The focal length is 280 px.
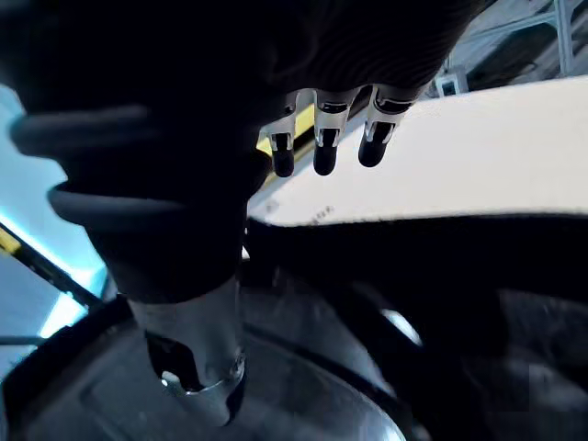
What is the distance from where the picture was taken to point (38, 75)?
40 millimetres

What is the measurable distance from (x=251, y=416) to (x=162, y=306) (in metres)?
0.093

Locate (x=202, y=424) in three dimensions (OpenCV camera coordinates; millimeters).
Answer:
(-43, 98, 140)

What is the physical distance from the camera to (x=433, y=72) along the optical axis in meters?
0.076

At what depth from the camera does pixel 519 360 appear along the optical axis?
0.261 ft

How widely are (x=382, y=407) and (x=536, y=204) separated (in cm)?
12.2

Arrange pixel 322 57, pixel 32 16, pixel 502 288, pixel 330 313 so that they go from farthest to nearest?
pixel 330 313 → pixel 502 288 → pixel 322 57 → pixel 32 16

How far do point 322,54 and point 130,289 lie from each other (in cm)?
6.8

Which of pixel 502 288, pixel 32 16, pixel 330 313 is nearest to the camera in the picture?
pixel 32 16

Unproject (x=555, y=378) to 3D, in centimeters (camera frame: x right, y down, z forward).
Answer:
(7.2, 4.0, 7.3)

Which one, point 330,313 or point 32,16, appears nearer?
point 32,16

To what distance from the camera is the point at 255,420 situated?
0.397 ft

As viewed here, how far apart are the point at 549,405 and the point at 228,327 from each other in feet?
0.283

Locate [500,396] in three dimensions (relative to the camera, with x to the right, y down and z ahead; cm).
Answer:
(6.0, 4.7, 7.7)

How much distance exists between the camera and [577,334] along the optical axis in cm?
7.4

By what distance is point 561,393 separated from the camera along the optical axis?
70 mm

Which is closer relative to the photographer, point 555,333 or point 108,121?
point 108,121

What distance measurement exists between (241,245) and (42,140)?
40mm

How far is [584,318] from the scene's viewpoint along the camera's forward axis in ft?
0.249

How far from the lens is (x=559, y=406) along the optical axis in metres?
0.069

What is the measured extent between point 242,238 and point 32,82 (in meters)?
0.044

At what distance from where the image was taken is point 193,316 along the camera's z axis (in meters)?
0.064
